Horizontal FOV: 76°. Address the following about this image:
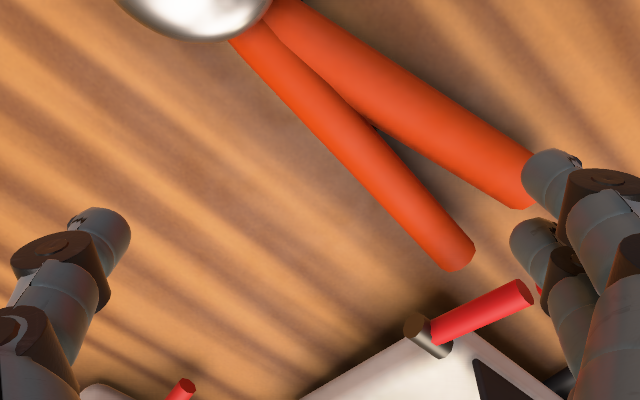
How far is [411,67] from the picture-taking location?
9.13 inches

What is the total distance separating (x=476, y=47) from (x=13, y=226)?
0.321 metres

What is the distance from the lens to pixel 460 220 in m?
0.276

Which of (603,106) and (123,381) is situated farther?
(123,381)

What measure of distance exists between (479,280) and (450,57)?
16.2 centimetres

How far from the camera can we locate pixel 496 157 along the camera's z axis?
0.222 meters

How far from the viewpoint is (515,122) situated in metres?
0.246

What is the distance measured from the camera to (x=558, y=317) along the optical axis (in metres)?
0.098

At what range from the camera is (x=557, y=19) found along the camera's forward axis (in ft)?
0.723

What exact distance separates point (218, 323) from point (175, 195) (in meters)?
0.113

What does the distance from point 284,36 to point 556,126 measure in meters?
0.172

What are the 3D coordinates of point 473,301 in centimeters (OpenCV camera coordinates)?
(8.0, 5.3, 21.1)

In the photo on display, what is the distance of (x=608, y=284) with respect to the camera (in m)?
0.073

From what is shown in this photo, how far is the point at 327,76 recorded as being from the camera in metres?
0.203

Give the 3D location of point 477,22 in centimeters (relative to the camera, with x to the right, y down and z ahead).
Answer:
(8.6, -9.7, 22.1)

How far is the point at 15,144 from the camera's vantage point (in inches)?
9.99

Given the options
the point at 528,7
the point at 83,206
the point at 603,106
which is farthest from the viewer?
the point at 83,206

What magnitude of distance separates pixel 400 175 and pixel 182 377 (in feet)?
0.857

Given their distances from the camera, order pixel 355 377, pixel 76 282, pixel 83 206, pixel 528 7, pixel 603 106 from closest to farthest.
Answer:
pixel 76 282
pixel 528 7
pixel 603 106
pixel 83 206
pixel 355 377

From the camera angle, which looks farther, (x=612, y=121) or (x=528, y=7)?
(x=612, y=121)

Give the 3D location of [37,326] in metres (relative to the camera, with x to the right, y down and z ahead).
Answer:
(-0.053, 0.024, 0.076)

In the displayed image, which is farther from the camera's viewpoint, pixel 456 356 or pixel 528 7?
pixel 456 356

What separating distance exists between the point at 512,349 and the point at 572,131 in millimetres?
182
